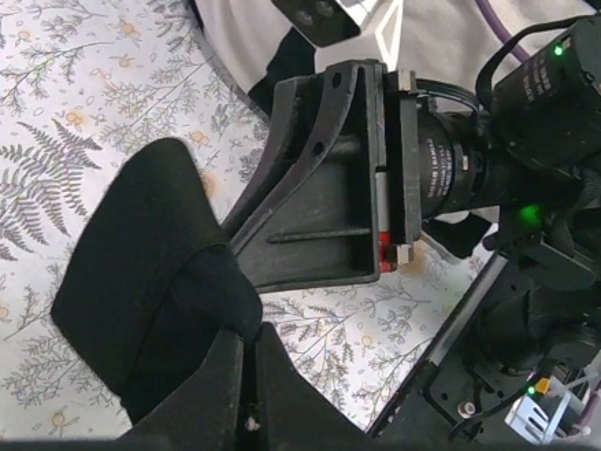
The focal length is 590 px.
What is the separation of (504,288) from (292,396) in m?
0.508

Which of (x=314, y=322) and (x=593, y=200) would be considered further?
(x=314, y=322)

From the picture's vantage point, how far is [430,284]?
553mm

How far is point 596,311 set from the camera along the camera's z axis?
40.7 centimetres

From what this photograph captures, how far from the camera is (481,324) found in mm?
531

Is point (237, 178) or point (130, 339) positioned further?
point (237, 178)

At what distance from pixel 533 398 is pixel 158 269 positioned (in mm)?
476

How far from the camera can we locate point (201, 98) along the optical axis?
1.813 feet

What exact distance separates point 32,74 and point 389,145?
36.5cm

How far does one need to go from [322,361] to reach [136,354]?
0.333 metres

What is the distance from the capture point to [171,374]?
0.158m

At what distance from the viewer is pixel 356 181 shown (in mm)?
275

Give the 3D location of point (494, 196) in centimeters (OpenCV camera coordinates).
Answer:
(10.5, -1.5, 32.9)

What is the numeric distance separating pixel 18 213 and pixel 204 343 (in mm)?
354

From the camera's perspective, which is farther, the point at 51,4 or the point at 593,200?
the point at 51,4

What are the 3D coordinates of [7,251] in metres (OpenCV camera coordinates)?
(-0.220, 0.019, 0.427)

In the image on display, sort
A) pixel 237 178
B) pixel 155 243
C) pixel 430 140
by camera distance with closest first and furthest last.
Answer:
1. pixel 155 243
2. pixel 430 140
3. pixel 237 178

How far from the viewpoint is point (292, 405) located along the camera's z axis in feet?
0.298

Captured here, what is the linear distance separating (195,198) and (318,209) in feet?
0.379

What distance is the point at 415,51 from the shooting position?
0.436 metres

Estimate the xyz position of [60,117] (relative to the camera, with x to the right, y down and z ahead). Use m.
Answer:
(-0.204, -0.092, 0.492)

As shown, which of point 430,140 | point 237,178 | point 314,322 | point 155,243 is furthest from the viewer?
point 237,178

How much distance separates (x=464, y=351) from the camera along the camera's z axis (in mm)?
520
